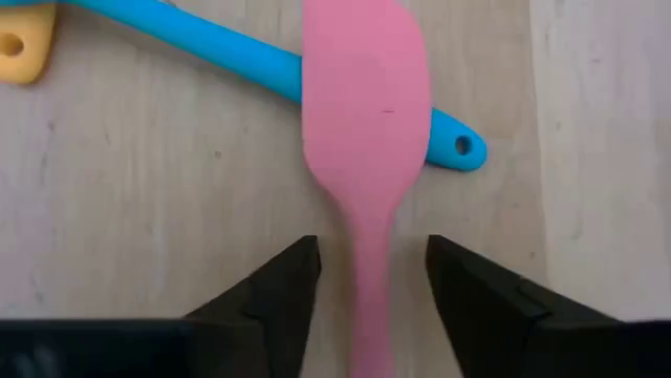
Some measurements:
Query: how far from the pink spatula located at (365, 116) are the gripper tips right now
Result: 0.045 metres
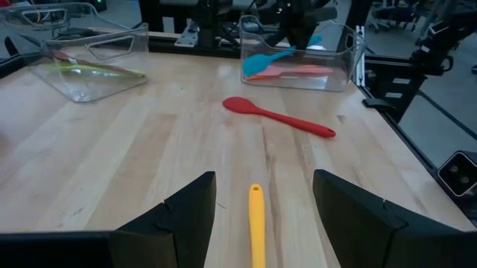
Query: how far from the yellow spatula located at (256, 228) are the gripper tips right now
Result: 0.146 metres
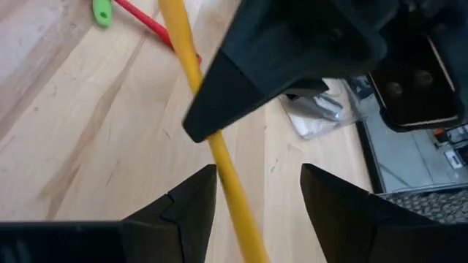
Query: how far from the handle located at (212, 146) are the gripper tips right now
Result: 0.024 metres
